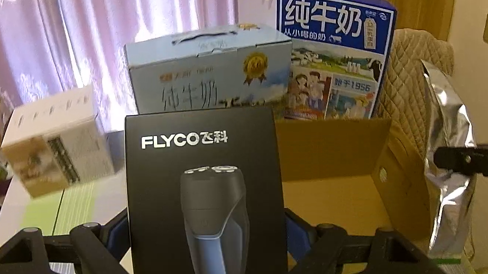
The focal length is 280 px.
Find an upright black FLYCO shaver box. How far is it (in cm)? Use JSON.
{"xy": [203, 195], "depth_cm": 12.1}
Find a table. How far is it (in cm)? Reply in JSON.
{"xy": [68, 206], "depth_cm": 43.8}
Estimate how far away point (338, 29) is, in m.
0.432
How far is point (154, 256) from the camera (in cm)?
12.0
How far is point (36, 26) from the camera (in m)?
1.078
